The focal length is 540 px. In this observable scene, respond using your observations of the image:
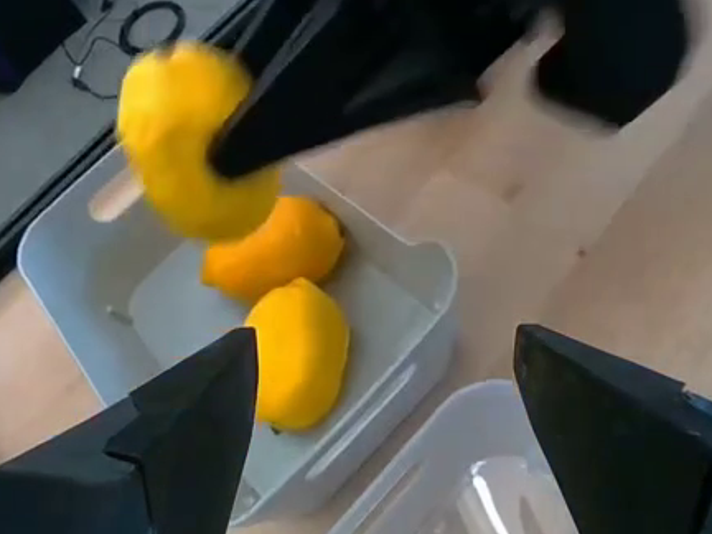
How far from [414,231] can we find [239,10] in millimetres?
245

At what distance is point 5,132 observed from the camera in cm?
203.2

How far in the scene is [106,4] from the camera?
226.6 cm

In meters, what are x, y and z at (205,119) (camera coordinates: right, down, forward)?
(-0.049, -0.047, 0.169)

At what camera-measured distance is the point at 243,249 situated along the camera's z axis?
0.28 metres

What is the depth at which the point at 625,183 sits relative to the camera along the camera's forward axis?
288mm

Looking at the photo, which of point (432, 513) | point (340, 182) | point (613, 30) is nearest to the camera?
point (613, 30)

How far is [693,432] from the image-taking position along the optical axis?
0.06 m

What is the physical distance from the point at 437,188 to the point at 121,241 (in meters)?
0.19

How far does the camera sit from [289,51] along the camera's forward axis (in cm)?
15.5

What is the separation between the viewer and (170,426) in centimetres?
6.6

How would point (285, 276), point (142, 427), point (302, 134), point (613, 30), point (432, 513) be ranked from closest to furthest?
point (142, 427) → point (613, 30) → point (302, 134) → point (432, 513) → point (285, 276)

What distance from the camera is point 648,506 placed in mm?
69

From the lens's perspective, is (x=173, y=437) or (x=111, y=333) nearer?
(x=173, y=437)

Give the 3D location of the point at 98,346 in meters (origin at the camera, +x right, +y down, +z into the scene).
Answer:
(-0.129, 0.040, 0.261)

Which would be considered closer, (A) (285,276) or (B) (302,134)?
(B) (302,134)

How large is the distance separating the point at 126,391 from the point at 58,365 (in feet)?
0.37

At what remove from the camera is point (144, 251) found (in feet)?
1.06

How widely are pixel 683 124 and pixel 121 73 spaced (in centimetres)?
213.1

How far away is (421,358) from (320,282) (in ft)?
0.33

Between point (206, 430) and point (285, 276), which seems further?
point (285, 276)

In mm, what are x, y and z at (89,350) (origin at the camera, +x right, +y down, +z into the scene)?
(-126, 39, 247)

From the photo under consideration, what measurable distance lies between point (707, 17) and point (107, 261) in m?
0.39
